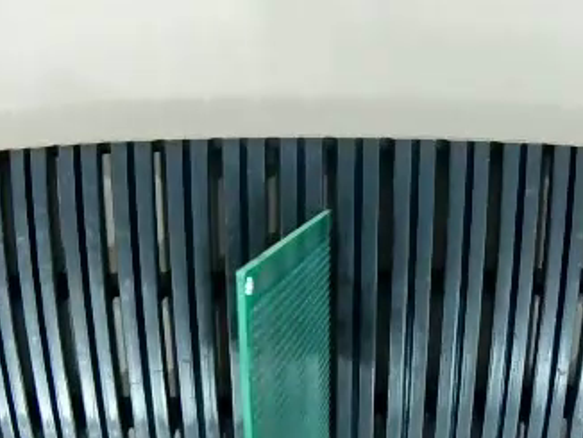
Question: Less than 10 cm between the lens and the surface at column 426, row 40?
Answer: No

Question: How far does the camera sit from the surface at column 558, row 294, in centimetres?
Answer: 18.4 cm

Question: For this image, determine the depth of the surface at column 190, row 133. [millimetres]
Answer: 197 mm

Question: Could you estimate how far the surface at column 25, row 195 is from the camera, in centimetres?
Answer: 17.9 cm

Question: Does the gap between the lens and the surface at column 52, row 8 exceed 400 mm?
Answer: No

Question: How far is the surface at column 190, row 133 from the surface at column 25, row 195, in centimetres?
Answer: 5.4 cm

